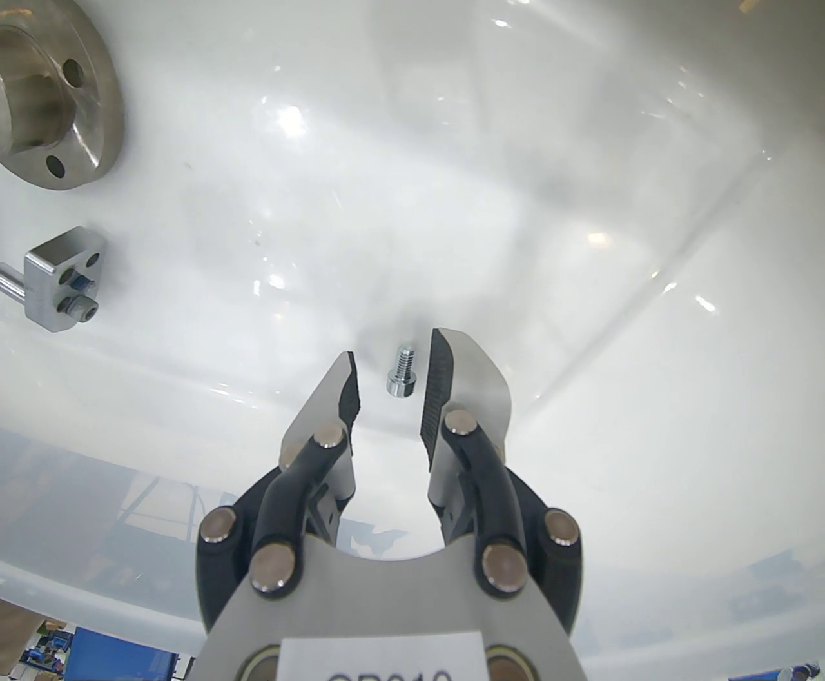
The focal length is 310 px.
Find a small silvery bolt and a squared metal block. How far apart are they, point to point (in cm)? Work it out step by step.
Small silvery bolt: pixel (400, 373), depth ~ 14.4 cm
Squared metal block: pixel (66, 277), depth ~ 10.3 cm
Gap across the image ~ 12.6 cm
Depth gap = 14.4 - 10.3 = 4.1 cm
Straight-line distance = sqrt(gap across the image**2 + depth gap**2) = sqrt(12.6**2 + 4.1**2) = 13.3 cm
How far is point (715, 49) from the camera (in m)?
0.07
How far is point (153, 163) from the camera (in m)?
0.10
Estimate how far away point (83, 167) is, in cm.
8.5
